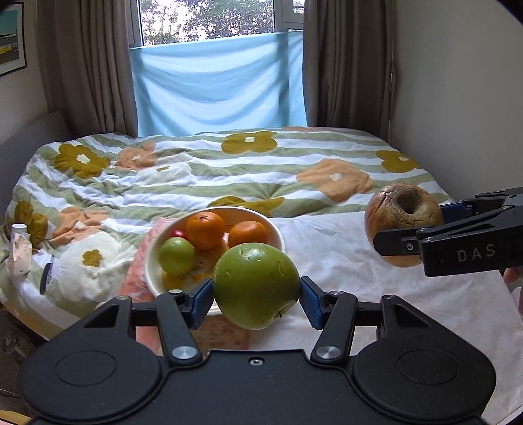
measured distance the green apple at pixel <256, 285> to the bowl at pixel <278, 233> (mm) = 229
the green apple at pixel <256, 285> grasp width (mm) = 48
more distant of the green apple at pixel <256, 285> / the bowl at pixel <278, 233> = bowl
